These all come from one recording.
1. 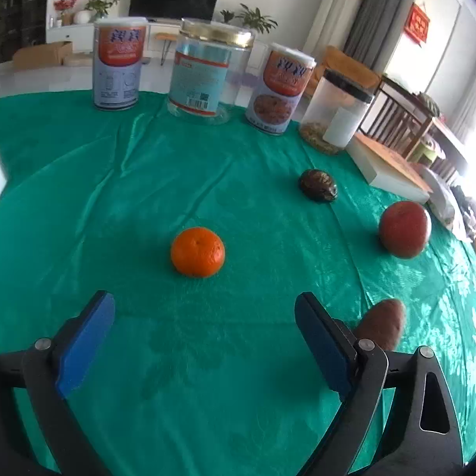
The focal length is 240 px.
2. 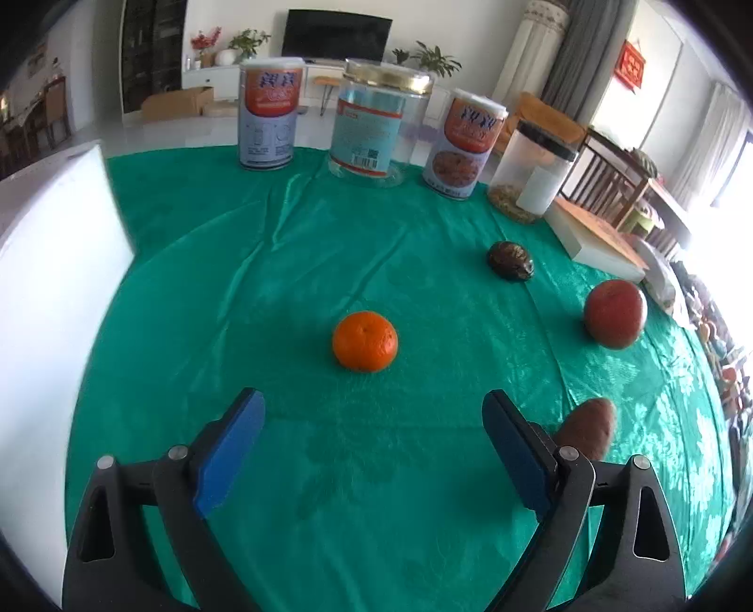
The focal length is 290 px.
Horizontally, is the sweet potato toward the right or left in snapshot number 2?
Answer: Right
